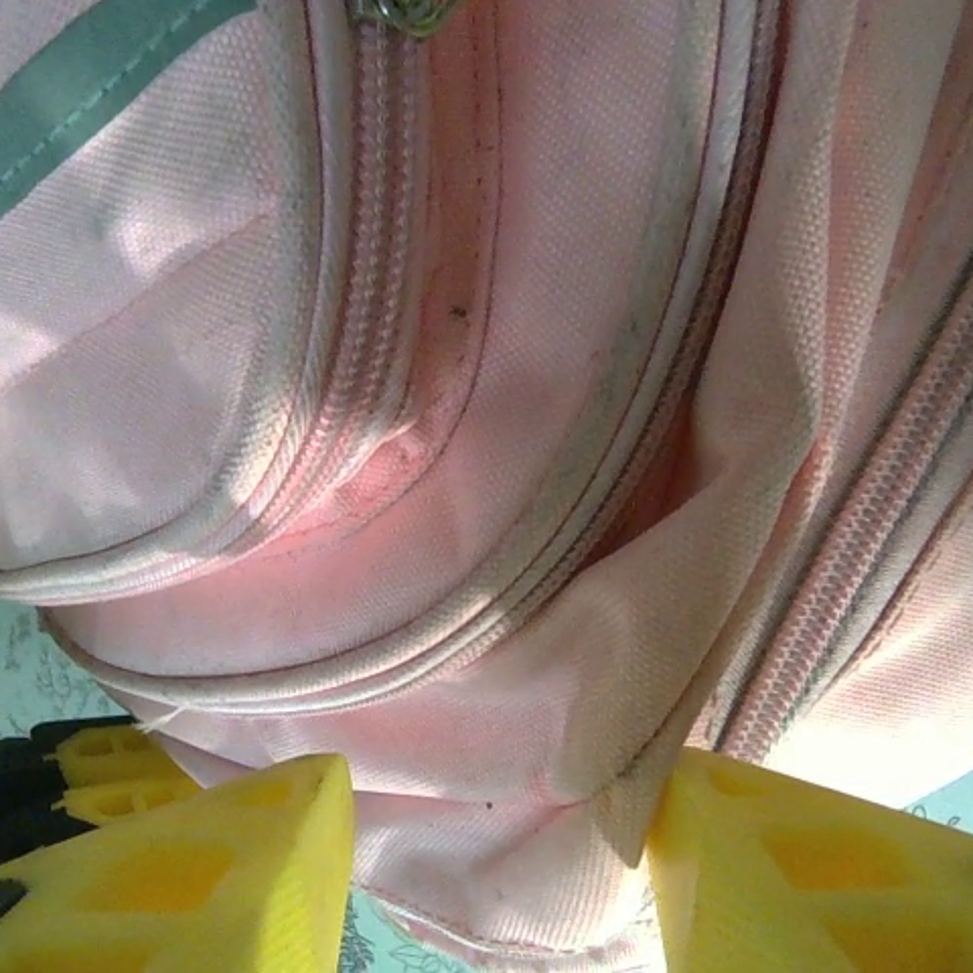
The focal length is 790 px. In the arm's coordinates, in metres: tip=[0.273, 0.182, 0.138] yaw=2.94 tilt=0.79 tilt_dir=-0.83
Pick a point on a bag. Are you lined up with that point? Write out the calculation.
Bag: pixel (542, 505)
Going straight down, the gripper lands at: (548, 763)
Gap right in the image ~ 0.005 m
Gap up in the image ~ 0.033 m
Image right, in the arm's axes = (cos(yaw), sin(yaw)) = (cos(2.94), sin(2.94)) = (-0.980, 0.200)
Image up, in the arm's axes = (-sin(yaw), cos(yaw)) = (-0.200, -0.980)
Move = gap right * image right + gap up * image up = 0.005 * (-0.980, 0.200) + 0.033 * (-0.200, -0.980) = (-0.011, -0.031) m
Target = tip + move = (0.273, 0.182) + (-0.011, -0.031) = (0.262, 0.151) m
Length of the move = sqrt((-0.011)**2 + (-0.031)**2) = 0.033 m
Lined up (within 0.02 m)? 0.033 >= 0.02, so no
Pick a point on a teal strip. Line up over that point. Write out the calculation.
Teal strip: pixel (17, 122)
Going straight down, the gripper lands at: (548, 763)
Gap right in the image ~ -0.044 m
Gap up in the image ~ 0.080 m
Image right, in the arm's axes = (cos(yaw), sin(yaw)) = (cos(2.94), sin(2.94)) = (-0.980, 0.200)
Image up, in the arm's axes = (-sin(yaw), cos(yaw)) = (-0.200, -0.980)
Move = gap right * image right + gap up * image up = -0.044 * (-0.980, 0.200) + 0.080 * (-0.200, -0.980) = (0.027, -0.087) m
Target = tip + move = (0.273, 0.182) + (0.027, -0.087) = (0.300, 0.095) m
Length of the move = sqrt(0.027**2 + (-0.087)**2) = 0.091 m
Lined up before moving (within 0.02 m)? 0.091 >= 0.02, so no
